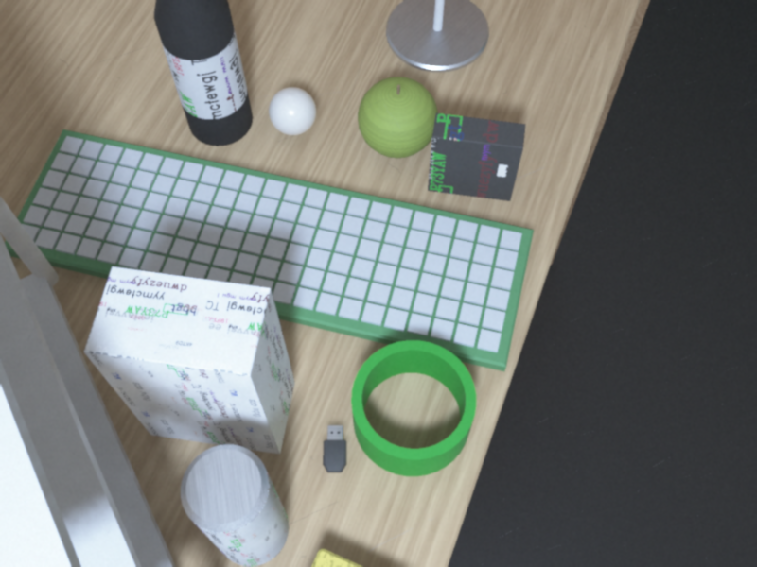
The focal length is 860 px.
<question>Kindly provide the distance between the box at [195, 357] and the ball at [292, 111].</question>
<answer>That's roughly 31.8cm.</answer>
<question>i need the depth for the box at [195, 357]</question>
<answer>Approximately 51.4cm.</answer>
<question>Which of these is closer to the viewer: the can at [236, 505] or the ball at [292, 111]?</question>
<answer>The can, it seems.</answer>
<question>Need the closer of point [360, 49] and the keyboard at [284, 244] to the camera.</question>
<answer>The keyboard at [284, 244], it seems.</answer>
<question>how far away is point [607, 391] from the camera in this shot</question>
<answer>It's roughly 135.4cm from the lens.</answer>
